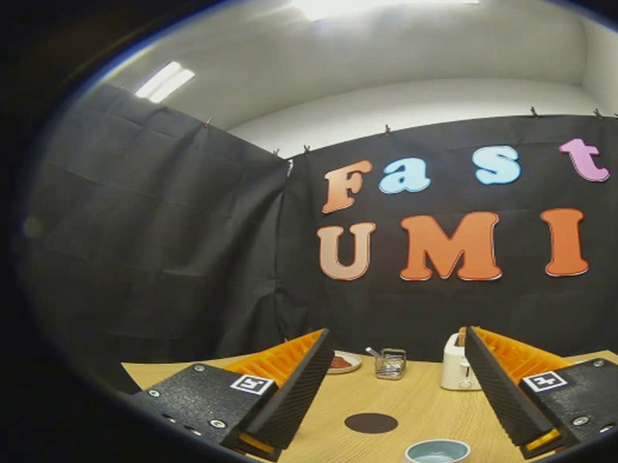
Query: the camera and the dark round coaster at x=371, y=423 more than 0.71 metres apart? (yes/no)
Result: No
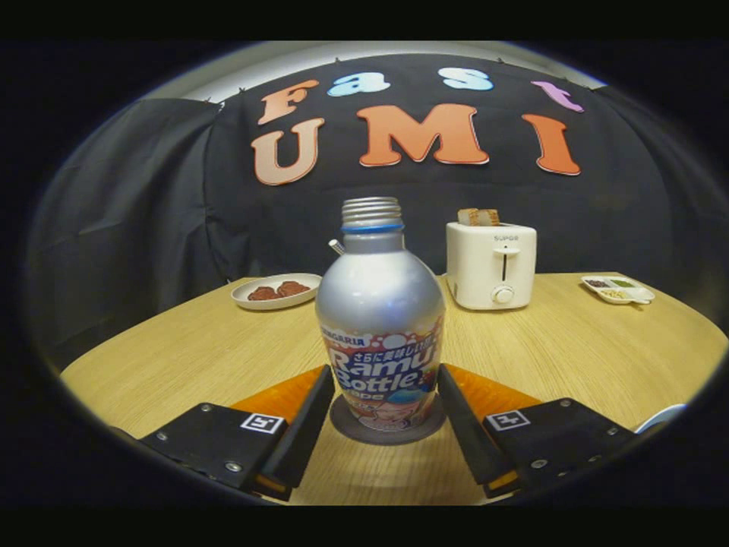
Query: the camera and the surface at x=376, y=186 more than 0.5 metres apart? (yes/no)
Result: Yes
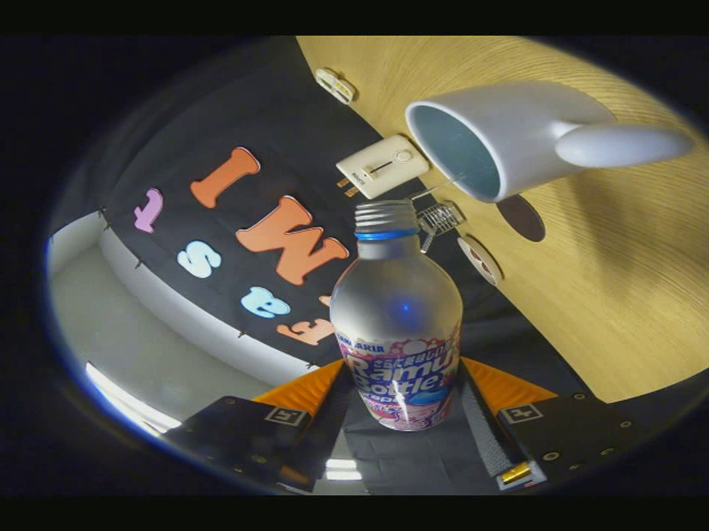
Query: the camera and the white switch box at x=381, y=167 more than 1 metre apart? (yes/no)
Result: No
